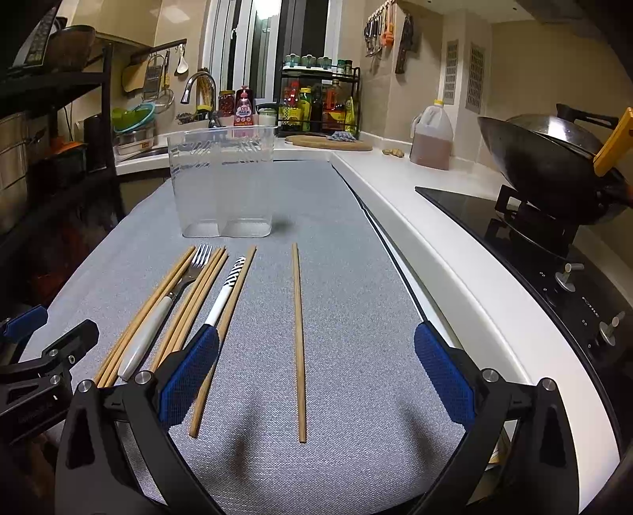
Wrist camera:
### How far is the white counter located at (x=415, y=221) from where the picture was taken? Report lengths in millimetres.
I'd say 294 mm.

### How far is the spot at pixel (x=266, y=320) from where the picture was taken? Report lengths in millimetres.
I'd say 215 mm.

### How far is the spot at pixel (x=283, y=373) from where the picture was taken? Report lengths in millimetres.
I'd say 171 mm.

